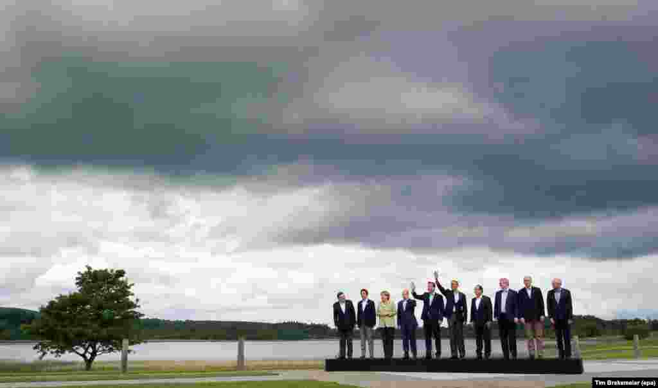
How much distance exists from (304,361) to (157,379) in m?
24.2

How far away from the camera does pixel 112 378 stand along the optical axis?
22000 millimetres

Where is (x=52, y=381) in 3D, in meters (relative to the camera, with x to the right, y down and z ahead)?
(-8.51, 5.77, 20.77)

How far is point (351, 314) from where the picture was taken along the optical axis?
2341cm

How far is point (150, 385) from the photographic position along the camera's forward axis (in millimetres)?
17672

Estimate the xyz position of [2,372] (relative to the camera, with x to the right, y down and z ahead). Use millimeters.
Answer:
(-17947, 9776, 37062)

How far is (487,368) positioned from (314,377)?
525 cm

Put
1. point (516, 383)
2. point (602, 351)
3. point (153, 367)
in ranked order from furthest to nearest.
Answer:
point (602, 351) → point (153, 367) → point (516, 383)

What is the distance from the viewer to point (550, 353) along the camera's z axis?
49625 millimetres

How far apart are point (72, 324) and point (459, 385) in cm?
3042

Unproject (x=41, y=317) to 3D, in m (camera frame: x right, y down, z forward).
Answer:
(-17.41, 7.47, 40.84)

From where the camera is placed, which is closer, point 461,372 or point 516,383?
point 516,383

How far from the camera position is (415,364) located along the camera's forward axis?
2206cm

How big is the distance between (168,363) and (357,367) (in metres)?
27.8

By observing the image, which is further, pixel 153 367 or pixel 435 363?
pixel 153 367

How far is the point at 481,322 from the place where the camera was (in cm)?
2088

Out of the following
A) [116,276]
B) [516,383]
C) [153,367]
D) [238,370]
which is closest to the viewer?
[516,383]

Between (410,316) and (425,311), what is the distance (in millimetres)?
743

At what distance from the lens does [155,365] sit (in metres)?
40.1

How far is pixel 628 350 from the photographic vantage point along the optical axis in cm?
4928

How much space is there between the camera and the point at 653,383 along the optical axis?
591 inches

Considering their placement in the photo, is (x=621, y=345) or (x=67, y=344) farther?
(x=621, y=345)

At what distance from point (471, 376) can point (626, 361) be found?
432 inches
